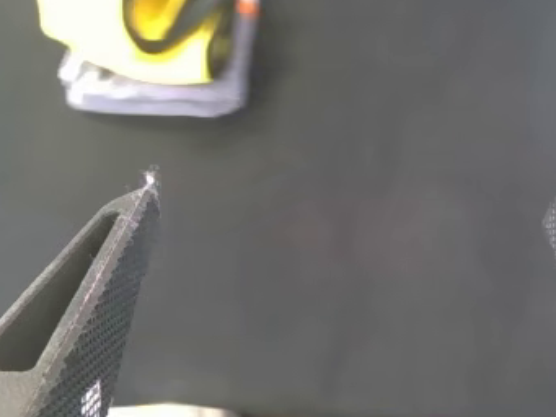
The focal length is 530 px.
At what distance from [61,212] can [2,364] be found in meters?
0.426

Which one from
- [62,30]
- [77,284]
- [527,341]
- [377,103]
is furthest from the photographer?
[377,103]

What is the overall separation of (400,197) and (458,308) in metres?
0.107

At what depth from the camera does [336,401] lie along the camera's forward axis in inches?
15.65

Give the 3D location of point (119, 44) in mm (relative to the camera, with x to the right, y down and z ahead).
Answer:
(-125, -130, 438)

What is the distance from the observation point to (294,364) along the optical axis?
41.2 centimetres

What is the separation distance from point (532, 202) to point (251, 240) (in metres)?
0.244

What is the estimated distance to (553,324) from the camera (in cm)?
40.0

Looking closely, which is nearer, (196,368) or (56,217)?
(196,368)

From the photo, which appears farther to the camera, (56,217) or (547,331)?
(56,217)

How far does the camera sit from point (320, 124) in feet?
1.626

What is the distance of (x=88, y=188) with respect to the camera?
1.617ft

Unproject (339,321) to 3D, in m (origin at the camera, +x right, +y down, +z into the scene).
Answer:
(0.051, 0.091, 0.421)

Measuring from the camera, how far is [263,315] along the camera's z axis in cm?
43.0

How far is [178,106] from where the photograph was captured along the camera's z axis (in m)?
0.492

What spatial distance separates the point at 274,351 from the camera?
1.372ft

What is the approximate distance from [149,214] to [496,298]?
35.9 centimetres

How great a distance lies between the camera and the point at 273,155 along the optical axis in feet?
1.601

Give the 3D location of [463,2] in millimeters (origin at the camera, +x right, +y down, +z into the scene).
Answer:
(189, -209, 534)

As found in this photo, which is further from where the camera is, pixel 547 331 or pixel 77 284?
pixel 547 331

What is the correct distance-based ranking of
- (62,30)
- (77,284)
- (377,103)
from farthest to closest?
(377,103), (62,30), (77,284)

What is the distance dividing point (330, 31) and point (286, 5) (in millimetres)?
58

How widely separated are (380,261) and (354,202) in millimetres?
58
